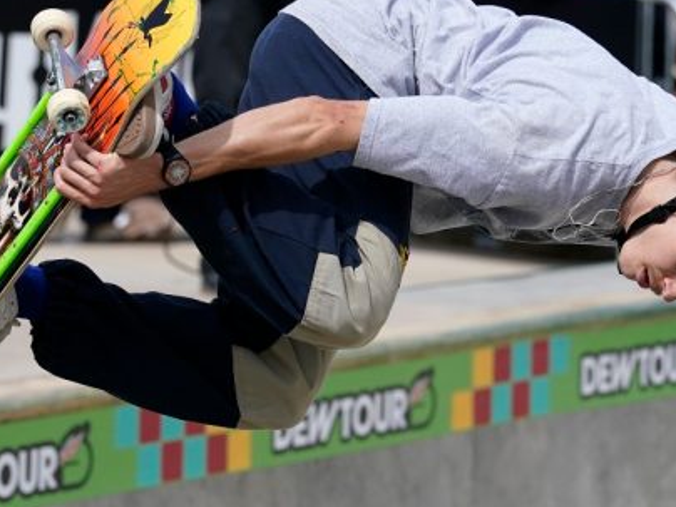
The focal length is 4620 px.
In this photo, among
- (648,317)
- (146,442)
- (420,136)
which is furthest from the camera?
(648,317)

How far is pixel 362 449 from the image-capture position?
13.5 meters

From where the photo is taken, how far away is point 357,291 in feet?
30.6

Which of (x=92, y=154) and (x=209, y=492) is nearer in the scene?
(x=92, y=154)

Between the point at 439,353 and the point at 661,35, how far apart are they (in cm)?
550

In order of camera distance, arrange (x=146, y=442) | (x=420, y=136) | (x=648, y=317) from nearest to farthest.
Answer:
1. (x=420, y=136)
2. (x=146, y=442)
3. (x=648, y=317)

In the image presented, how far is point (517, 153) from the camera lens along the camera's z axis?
354 inches

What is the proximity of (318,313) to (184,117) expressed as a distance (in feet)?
1.65

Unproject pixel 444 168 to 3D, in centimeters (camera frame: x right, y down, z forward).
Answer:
(21, -17, 898)

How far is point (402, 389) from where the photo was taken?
13680mm

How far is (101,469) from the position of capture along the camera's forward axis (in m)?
12.1

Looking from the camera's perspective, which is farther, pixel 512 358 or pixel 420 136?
pixel 512 358

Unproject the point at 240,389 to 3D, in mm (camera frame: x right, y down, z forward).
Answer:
(-215, 297, 10143)

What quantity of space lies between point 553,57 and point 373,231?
53cm

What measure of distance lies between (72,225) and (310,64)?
11.7 meters

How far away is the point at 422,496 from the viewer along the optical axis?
13806 millimetres

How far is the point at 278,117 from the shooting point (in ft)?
29.3

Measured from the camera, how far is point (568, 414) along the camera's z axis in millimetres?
14709

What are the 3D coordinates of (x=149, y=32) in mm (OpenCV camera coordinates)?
(-373, -437, 9149)

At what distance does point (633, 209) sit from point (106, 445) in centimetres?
315

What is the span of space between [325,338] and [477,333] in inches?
187

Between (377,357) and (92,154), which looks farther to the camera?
(377,357)

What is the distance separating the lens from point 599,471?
48.8 feet
